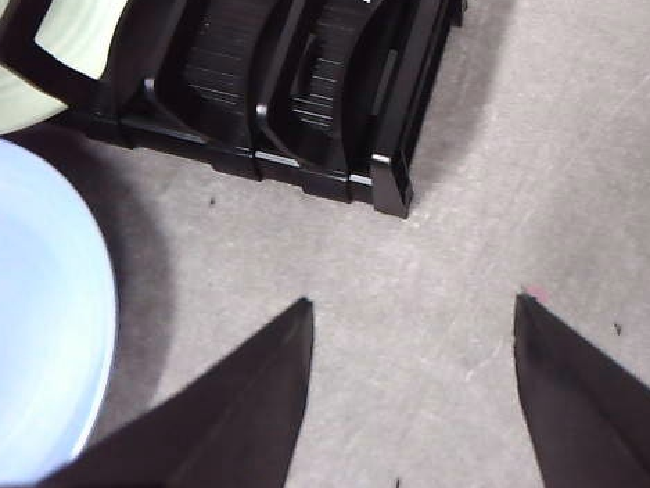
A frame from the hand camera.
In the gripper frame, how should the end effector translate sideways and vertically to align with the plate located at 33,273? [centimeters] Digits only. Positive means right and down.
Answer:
[-17.4, 7.8]
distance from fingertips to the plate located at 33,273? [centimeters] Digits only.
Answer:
24.2
